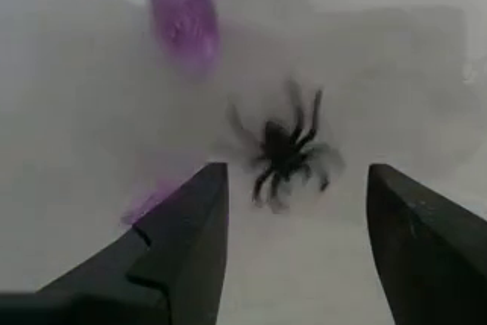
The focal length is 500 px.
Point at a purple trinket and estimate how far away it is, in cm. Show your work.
Pixel: (184, 17)
Endpoints: (152, 20), (216, 12)
Span in pixels = sqrt((216 - 152)^2 + (20 - 12)^2) = 64 px
Actual span: about 1.6 cm
Depth = focal length * actual span / span in pixels = 500 * 1.6 / 64 = 12.5 cm
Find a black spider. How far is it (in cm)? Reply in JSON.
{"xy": [289, 155], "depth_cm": 13.7}
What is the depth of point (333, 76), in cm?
13.2
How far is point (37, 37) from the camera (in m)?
0.124
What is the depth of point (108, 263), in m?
0.064
